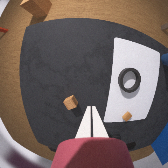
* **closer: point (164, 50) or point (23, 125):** Point (164, 50)
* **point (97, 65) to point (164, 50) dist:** 0.415 m
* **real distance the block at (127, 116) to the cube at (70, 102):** 0.262 m
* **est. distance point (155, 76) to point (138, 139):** 0.486 m
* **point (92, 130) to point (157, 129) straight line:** 0.606 m
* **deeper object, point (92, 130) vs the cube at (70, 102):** Point (92, 130)
